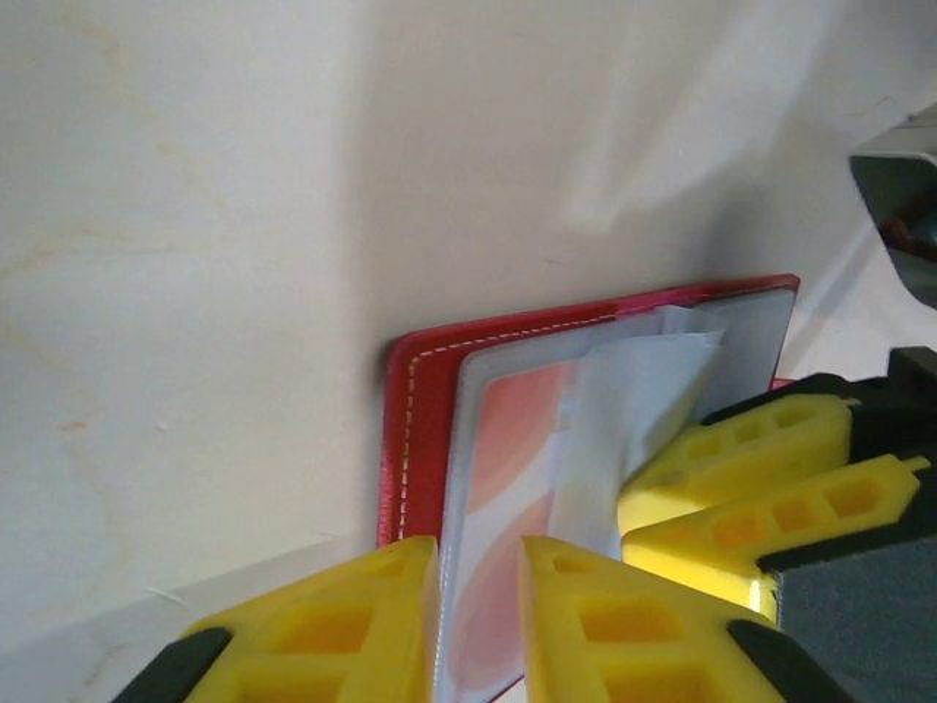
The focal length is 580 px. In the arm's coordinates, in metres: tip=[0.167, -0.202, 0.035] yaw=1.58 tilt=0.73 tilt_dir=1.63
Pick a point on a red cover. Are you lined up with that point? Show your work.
Red cover: at (403, 425)
Spot straight below the gripper: (422, 519)
Error right in the image: about -0.002 m
Error up in the image: about 0.020 m
Image right, in the arm's axes = (cos(yaw), sin(yaw)) = (cos(1.58), sin(1.58)) = (-0.009, 1.000)
Image up, in the arm's axes = (-sin(yaw), cos(yaw)) = (-1.000, -0.009)
Move = error right * image right + error up * image up = -0.002 * (-0.009, 1.000) + 0.020 * (-1.000, -0.009) = (-0.020, -0.002) m
Goal = tip + move = (0.167, -0.202) + (-0.020, -0.002) = (0.147, -0.204) m
Length of the move = sqrt((-0.020)^2 + (-0.002)^2) = 0.02010 m
Lined up (within 0.02 m)? 0.02010 >= 0.02, so no
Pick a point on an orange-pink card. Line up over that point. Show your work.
Orange-pink card: at (513, 432)
Spot straight below the gripper: (422, 519)
Error right in the image: about 0.023 m
Error up in the image: about 0.009 m
Image right, in the arm's axes = (cos(yaw), sin(yaw)) = (cos(1.58), sin(1.58)) = (-0.009, 1.000)
Image up, in the arm's axes = (-sin(yaw), cos(yaw)) = (-1.000, -0.009)
Move = error right * image right + error up * image up = 0.023 * (-0.009, 1.000) + 0.009 * (-1.000, -0.009) = (-0.009, 0.023) m
Goal = tip + move = (0.167, -0.202) + (-0.009, 0.023) = (0.158, -0.179) m
Length of the move = sqrt((-0.009)^2 + 0.023^2) = 0.025 m
Lined up to begin with (within 0.02 m)? 0.025 >= 0.02, so no
